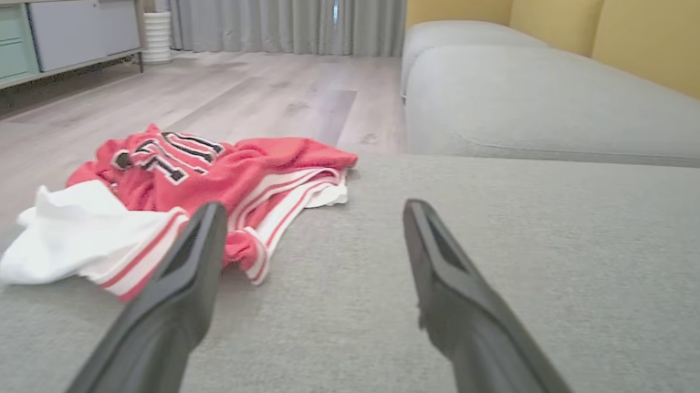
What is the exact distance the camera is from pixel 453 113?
0.830 m

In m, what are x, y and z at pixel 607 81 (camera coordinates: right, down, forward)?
(0.559, -0.252, 0.999)

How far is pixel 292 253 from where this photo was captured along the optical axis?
12.23 inches

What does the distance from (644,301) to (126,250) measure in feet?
1.014

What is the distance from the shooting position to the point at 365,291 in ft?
0.913

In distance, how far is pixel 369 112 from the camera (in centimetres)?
211.6

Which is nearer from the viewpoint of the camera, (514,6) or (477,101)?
(477,101)

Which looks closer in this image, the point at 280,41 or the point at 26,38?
the point at 26,38

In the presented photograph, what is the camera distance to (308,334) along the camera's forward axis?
24.7 centimetres

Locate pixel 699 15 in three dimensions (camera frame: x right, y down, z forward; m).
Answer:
(0.808, -0.419, 1.051)

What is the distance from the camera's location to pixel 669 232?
346 mm

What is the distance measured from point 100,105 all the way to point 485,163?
7.082 feet

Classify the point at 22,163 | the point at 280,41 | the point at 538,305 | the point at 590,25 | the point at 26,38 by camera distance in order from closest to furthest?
the point at 538,305, the point at 22,163, the point at 590,25, the point at 26,38, the point at 280,41

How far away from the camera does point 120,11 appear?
2.540 meters

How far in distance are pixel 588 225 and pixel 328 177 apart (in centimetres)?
21.1

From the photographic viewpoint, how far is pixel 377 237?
1.089 ft

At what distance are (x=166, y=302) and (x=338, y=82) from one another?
106.26 inches

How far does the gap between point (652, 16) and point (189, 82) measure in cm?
227.9

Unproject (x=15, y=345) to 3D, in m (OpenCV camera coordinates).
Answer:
(-0.188, 0.084, 0.235)

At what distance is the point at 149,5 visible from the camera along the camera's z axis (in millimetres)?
3066

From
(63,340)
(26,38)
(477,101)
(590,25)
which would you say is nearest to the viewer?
(63,340)

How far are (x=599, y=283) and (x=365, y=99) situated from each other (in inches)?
82.74
